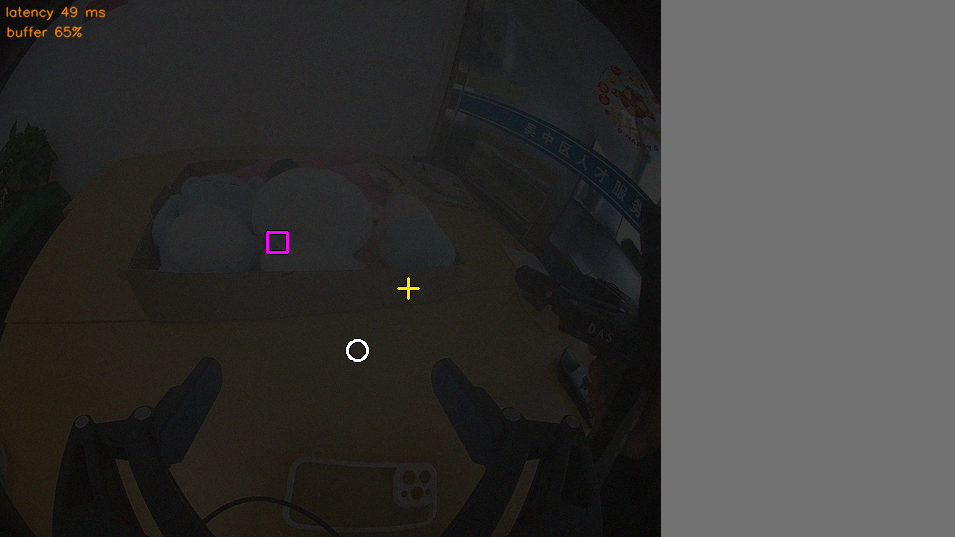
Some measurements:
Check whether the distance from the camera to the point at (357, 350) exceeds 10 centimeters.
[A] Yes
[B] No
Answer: [A] Yes
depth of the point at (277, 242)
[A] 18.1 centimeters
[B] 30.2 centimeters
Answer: [B] 30.2 centimeters
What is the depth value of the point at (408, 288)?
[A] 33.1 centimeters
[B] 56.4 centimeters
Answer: [A] 33.1 centimeters
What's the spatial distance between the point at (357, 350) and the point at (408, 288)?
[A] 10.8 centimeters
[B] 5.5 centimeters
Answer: [A] 10.8 centimeters
